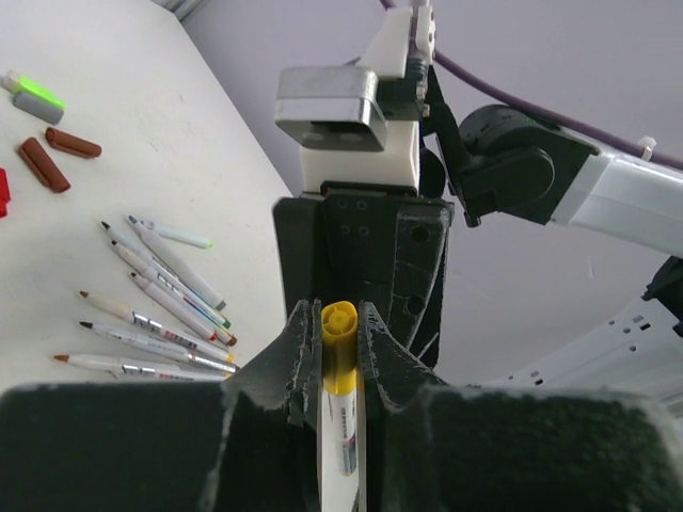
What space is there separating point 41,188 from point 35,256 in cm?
6.1

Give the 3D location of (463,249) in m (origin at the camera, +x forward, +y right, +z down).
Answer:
(0.706, 0.205, -0.019)

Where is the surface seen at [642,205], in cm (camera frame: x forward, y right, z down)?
(27.7, 20.2, -3.7)

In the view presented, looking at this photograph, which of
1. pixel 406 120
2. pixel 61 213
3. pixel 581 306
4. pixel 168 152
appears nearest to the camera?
pixel 406 120

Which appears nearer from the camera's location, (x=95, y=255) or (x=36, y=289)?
(x=36, y=289)

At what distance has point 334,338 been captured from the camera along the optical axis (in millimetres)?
124

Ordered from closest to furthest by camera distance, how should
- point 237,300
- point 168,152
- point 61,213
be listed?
point 61,213 → point 237,300 → point 168,152

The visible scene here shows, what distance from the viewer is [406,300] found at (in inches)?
7.57

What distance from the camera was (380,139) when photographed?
0.575ft

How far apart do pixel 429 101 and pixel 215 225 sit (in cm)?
29.1

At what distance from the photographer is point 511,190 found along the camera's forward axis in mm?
258

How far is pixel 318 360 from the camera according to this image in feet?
0.333

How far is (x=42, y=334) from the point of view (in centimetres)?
24.1

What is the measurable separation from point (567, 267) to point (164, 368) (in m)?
0.619

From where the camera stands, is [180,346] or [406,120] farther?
[180,346]

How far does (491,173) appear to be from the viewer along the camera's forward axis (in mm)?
253

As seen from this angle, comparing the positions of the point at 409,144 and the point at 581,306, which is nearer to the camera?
the point at 409,144

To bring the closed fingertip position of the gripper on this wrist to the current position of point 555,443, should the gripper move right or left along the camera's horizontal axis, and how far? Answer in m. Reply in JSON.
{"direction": "right", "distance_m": 0.016}

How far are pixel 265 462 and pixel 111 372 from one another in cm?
25.4

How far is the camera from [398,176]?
196mm

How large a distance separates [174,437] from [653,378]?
446 mm

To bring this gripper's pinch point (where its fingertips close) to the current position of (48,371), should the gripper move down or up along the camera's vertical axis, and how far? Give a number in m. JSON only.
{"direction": "down", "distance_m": 0.045}

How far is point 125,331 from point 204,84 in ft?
1.624

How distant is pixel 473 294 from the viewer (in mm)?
719

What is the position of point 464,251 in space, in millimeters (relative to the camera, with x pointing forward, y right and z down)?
(707, 207, -15)

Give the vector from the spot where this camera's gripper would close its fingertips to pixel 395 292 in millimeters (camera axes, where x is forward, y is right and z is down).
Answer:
(44, 24, -3)

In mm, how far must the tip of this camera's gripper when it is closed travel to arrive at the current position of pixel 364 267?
67
